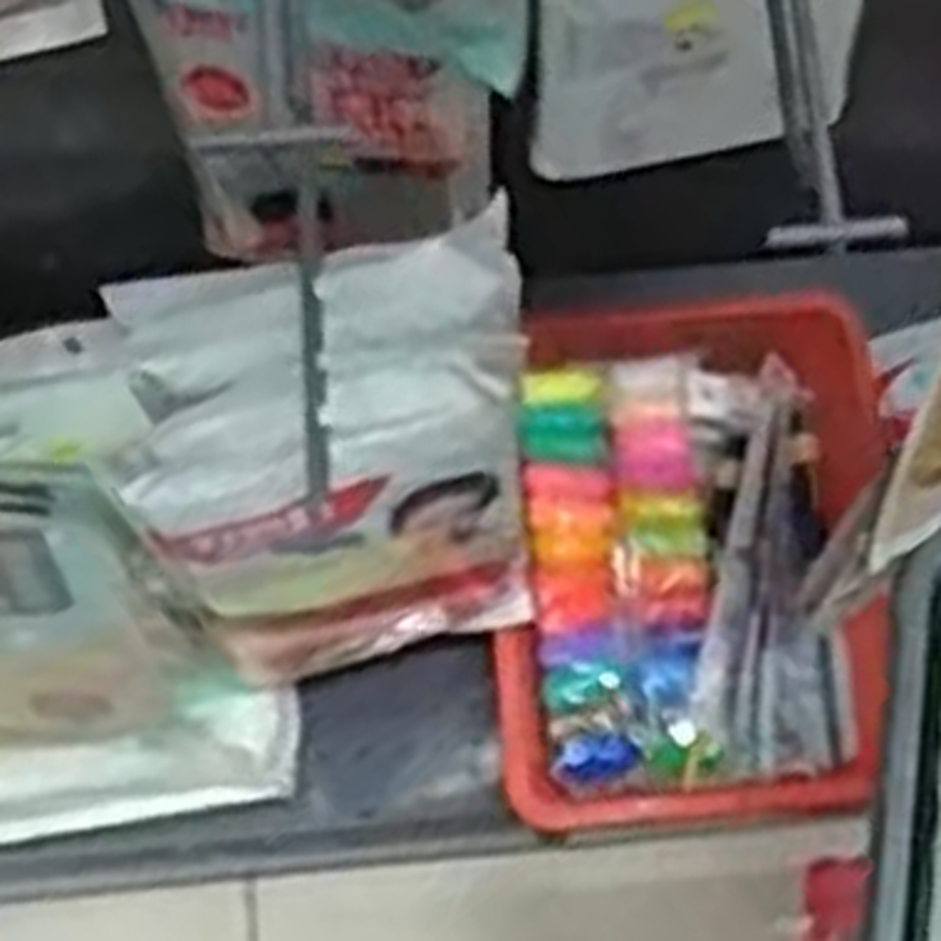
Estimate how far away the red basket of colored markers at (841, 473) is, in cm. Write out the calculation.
Opposite edges: (691, 300), (691, 830)
Actual size ≈ 34.2 cm
Size in pixels = 830 − 300 = 530 px
Focal length ≈ 1860 px
Depth = focal length × actual size / size in pixels = 1860 × 34.2 / 530 = 120.0 cm
